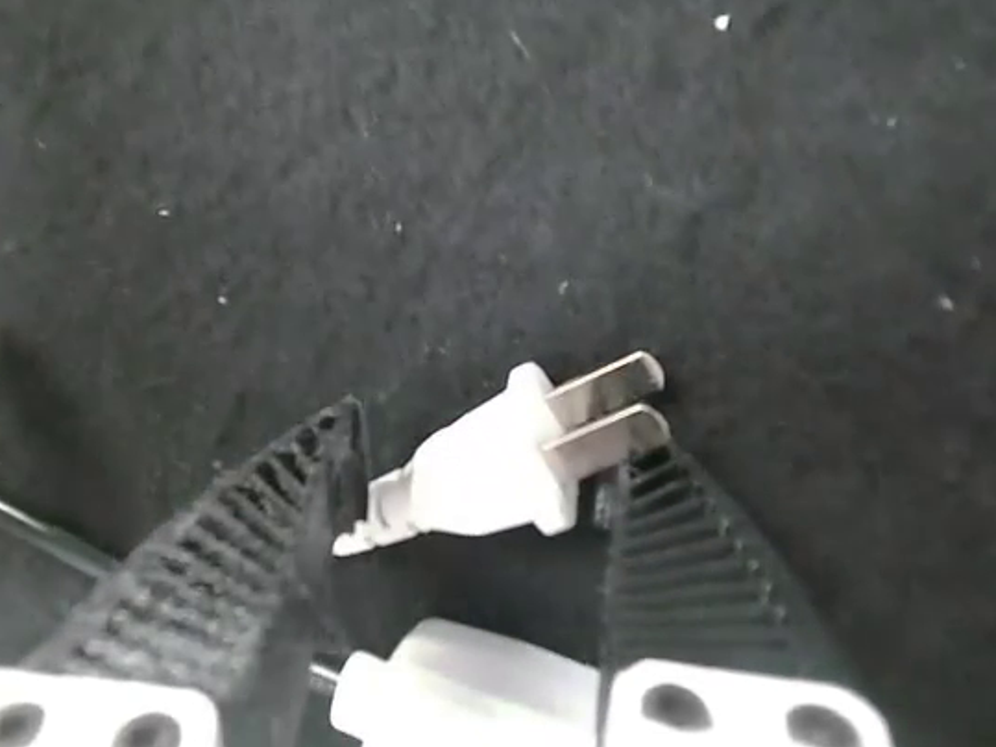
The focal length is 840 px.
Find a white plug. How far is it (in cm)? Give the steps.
Location: (505, 466)
Edges: (463, 416), (556, 532)
Apparent size = sqrt((556 - 463)^2 + (532 - 416)^2) = 149 px
True size ≈ 2.0 cm
Depth = focal length * true size / apparent size = 840 * 2.0 / 149 = 11.3 cm
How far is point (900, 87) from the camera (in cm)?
10.2
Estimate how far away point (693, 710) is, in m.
0.08
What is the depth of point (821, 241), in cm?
10.7
